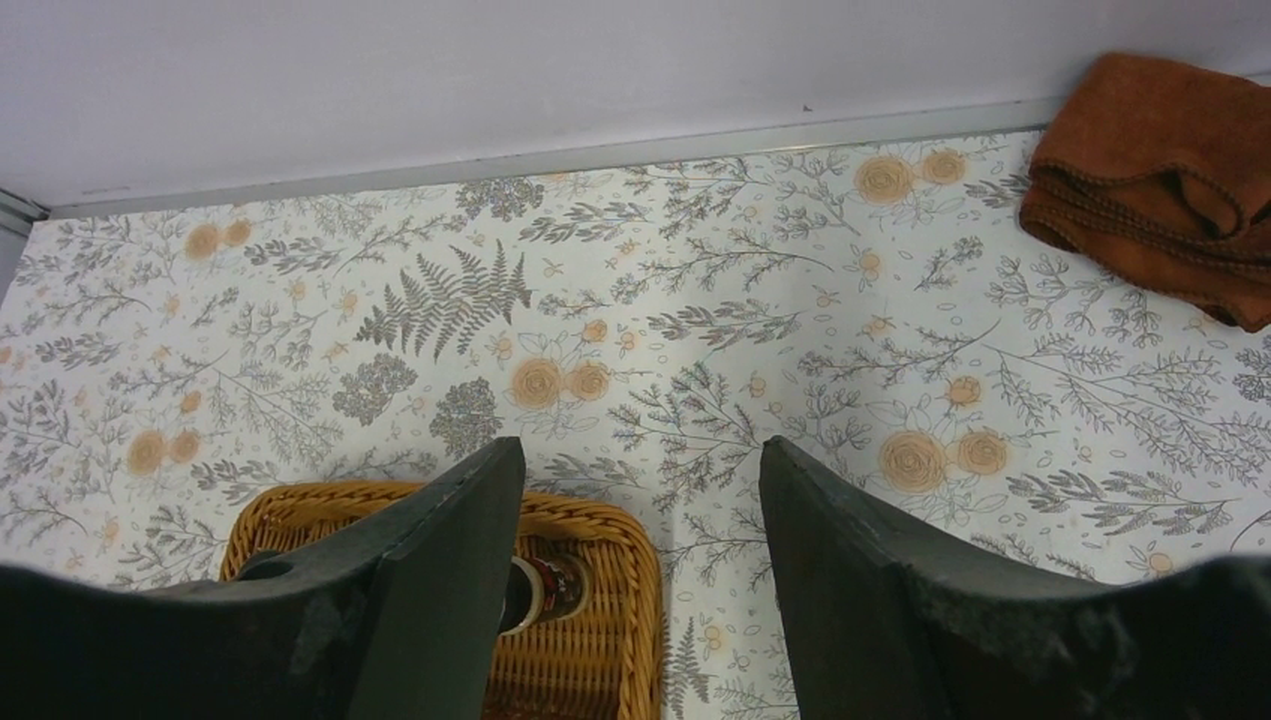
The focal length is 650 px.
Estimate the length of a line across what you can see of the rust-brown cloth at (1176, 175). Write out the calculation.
True span ≈ 14.4 cm
Endpoints: (1134, 282), (1218, 73)
Span in the image = √((1218 - 1134)² + (282 - 73)²) = 225 px
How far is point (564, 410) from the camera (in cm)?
46.9
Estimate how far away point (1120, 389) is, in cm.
38.5
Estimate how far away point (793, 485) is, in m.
0.11
